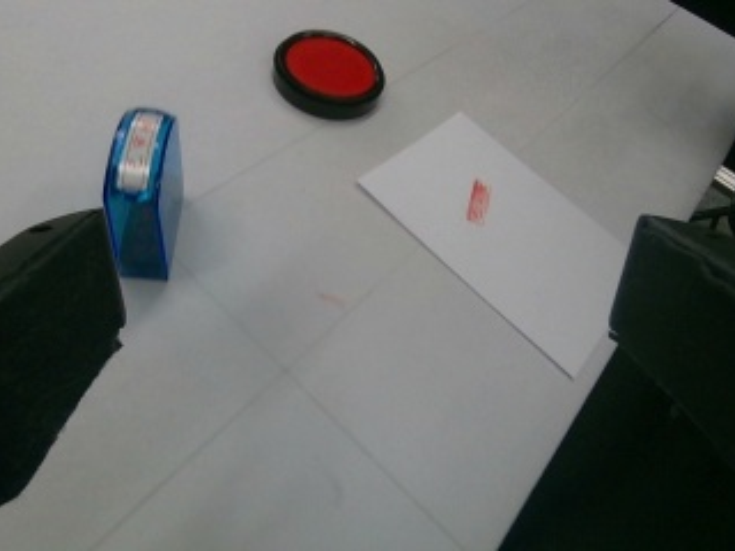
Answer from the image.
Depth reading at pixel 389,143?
297 millimeters

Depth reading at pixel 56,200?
216 millimeters

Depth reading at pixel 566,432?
229 millimeters

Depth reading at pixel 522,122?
343 millimeters

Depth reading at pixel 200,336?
203 millimeters

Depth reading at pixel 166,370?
192 millimeters

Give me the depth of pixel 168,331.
200 millimeters

